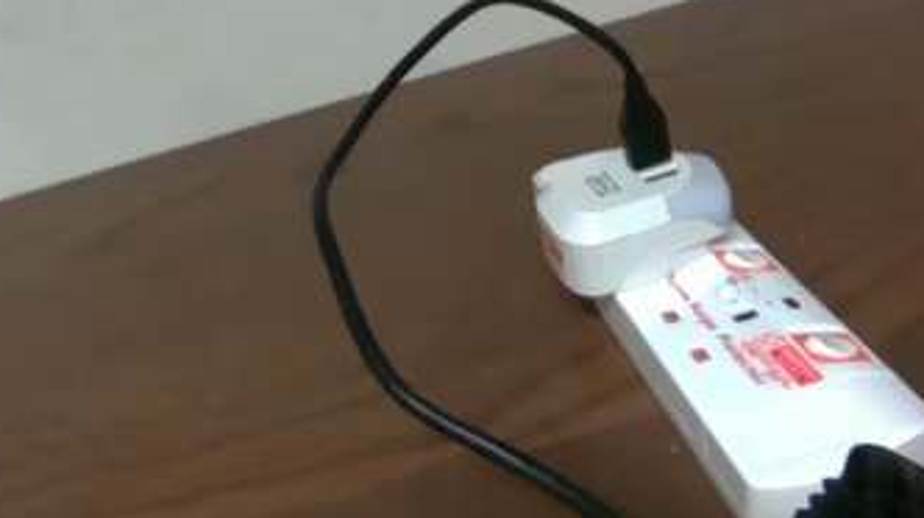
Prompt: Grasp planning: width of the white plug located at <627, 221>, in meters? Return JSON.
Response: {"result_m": 0.070}

